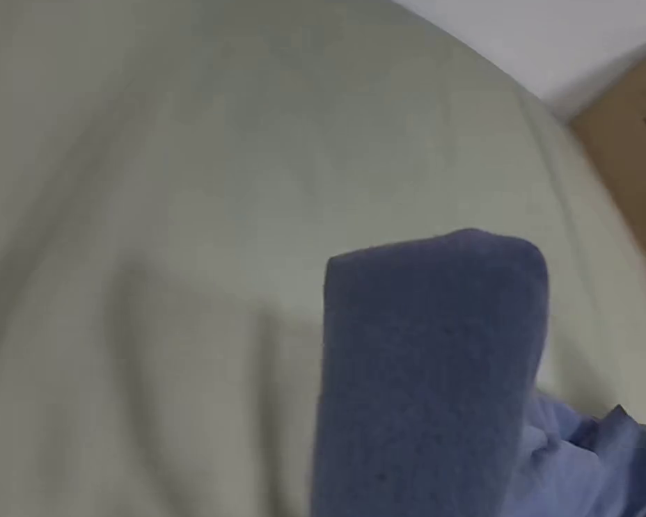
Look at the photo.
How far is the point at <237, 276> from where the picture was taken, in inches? Close to 6.3 inches.
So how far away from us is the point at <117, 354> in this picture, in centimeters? It's 12.3 centimeters away.
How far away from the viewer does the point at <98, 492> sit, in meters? The depth is 0.097 meters.
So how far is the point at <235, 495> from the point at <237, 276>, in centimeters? Estimated: 8.4 centimeters.
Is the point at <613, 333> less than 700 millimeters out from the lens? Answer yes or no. Yes
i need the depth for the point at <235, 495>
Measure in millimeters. It's roughly 113 millimeters from the lens.
